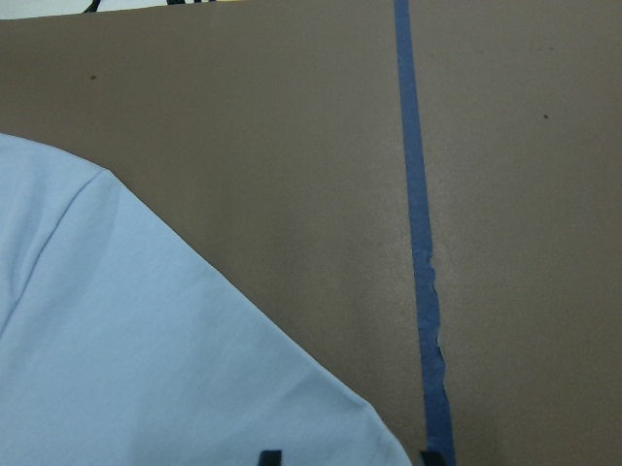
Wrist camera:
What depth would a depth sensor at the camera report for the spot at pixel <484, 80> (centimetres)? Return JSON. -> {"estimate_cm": 27.8}
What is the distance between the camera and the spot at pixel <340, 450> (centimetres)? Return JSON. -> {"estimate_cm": 18.0}
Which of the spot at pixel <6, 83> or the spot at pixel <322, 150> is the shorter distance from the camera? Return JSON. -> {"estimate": "spot at pixel <322, 150>"}
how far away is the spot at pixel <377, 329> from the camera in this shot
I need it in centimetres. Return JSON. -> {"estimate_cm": 20.4}
